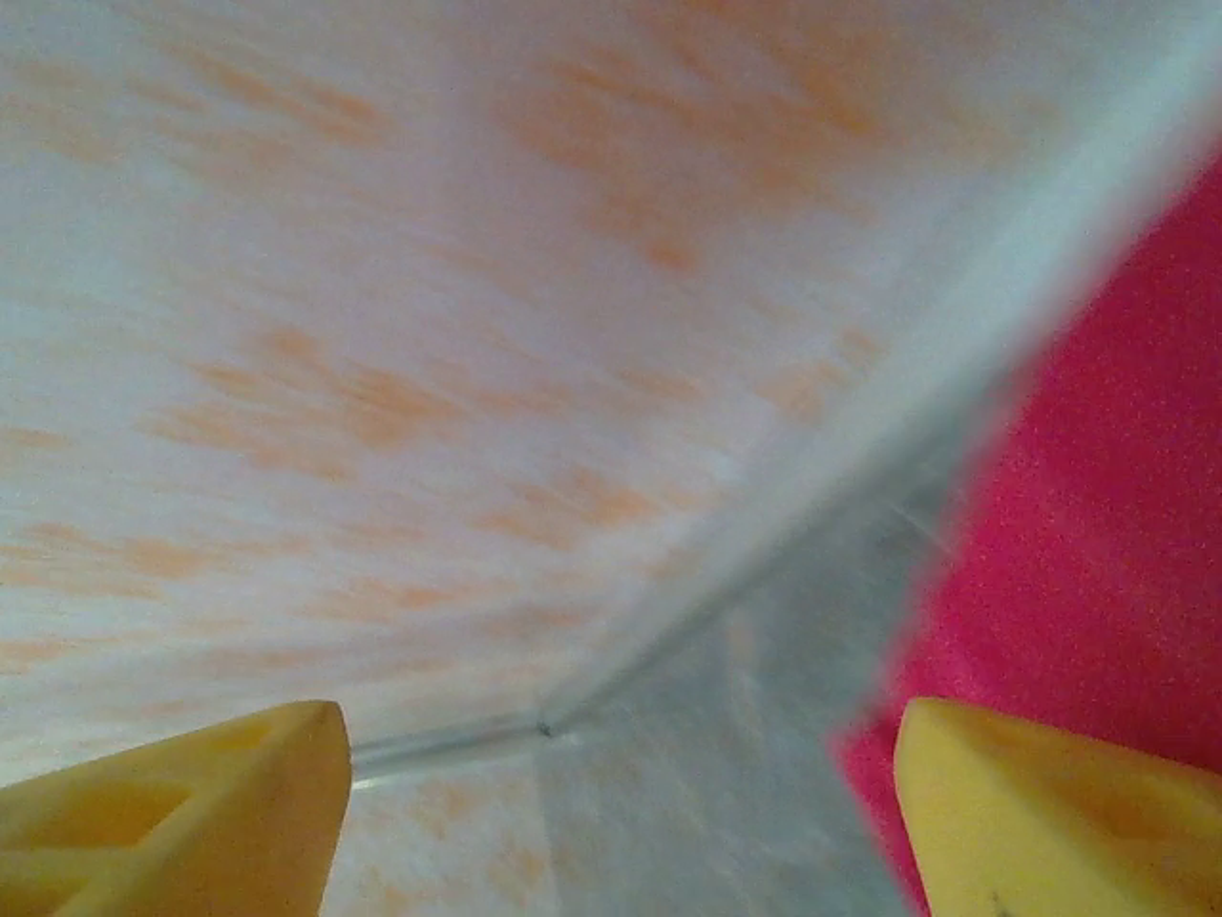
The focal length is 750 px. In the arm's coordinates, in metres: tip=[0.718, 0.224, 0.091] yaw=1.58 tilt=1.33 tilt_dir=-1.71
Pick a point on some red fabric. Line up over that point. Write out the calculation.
Red fabric: pixel (1072, 616)
Going straight down, the gripper lands at: (995, 669)
Offset right in the picture ≈ 0.010 m
Offset up in the picture ≈ 0.015 m
Picture right, in the arm's axes = (cos(yaw), sin(yaw)) = (cos(1.58), sin(1.58)) = (-0.009, 1.000)
Picture up, in the arm's axes = (-sin(yaw), cos(yaw)) = (-1.000, -0.009)
Move = offset right * picture right + offset up * picture up = 0.010 * (-0.009, 1.000) + 0.015 * (-1.000, -0.009) = (-0.015, 0.010) m
Target = tip + move = (0.718, 0.224) + (-0.015, 0.010) = (0.703, 0.234) m
Length of the move = sqrt((-0.015)^2 + 0.010^2) = 0.018 m
Already lined up (within 0.02 m)? 0.018 < 0.02, so yes
